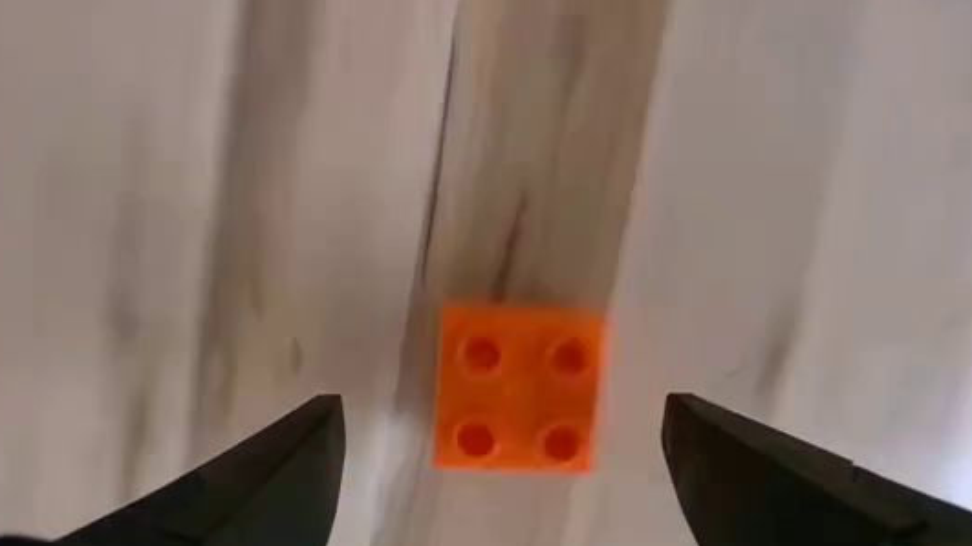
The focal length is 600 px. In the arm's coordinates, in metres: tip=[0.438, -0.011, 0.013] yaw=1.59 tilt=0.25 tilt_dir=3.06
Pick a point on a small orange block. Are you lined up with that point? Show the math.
Small orange block: at (518, 352)
Where the gripper would land: (508, 410)
Gap right in the image ≈ 0.002 m
Gap up in the image ≈ 0.011 m
Image right, in the arm's axes = (cos(yaw), sin(yaw)) = (cos(1.59), sin(1.59)) = (-0.019, 1.000)
Image up, in the arm's axes = (-sin(yaw), cos(yaw)) = (-1.000, -0.019)
Move = gap right × image right + gap up × image up = 0.002 × (-0.019, 1.000) + 0.011 × (-1.000, -0.019) = (-0.011, 0.002) m
Target = tip + move = (0.438, -0.011) + (-0.011, 0.002) = (0.427, -0.009) m
Distance to move = √((-0.011)² + 0.002²) = 0.011 m
Lined up (within 0.02 m)? 0.011 < 0.02, so yes
